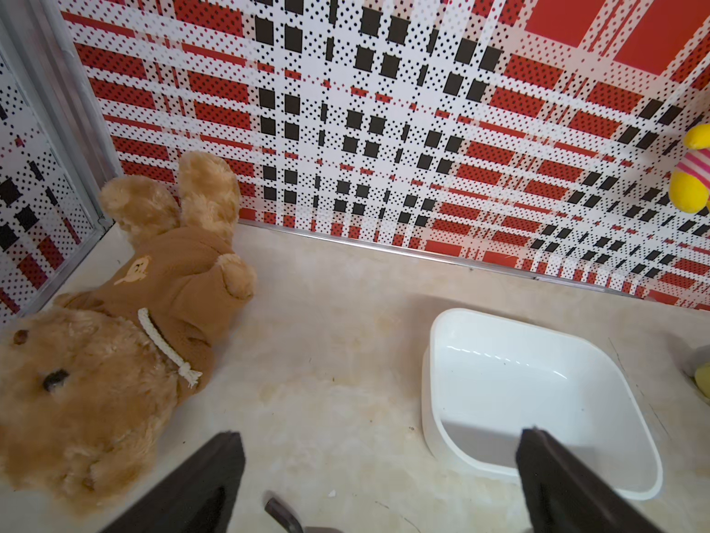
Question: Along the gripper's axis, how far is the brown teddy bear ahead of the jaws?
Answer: Approx. 10.8 cm.

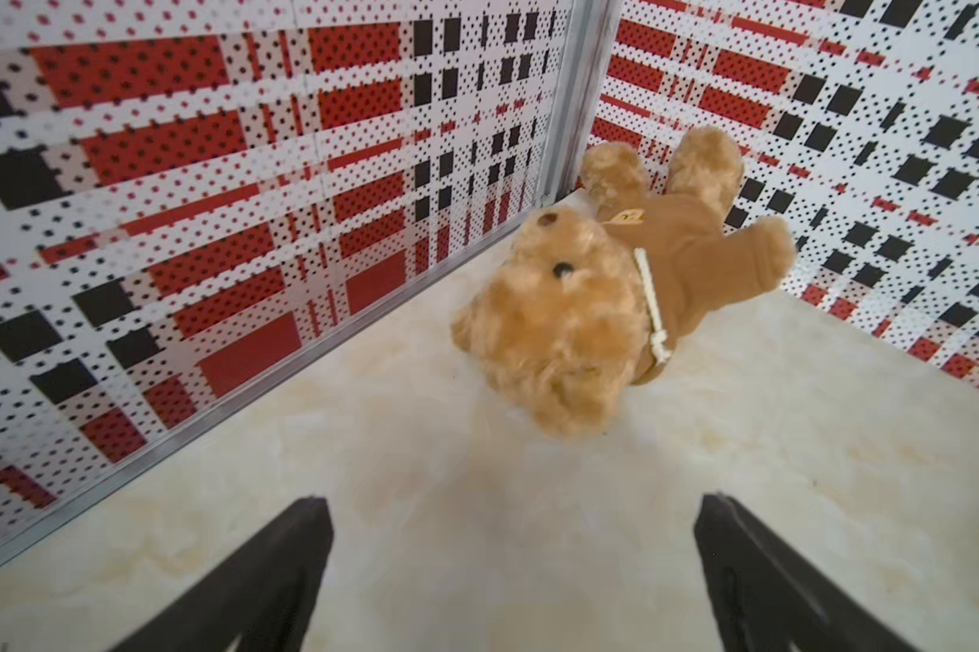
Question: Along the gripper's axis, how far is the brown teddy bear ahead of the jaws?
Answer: Approx. 15.3 cm.

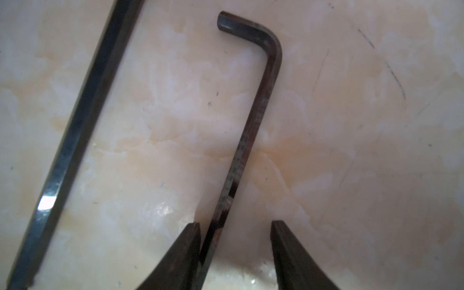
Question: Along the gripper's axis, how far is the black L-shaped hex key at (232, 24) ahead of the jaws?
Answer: Approx. 4.5 cm.

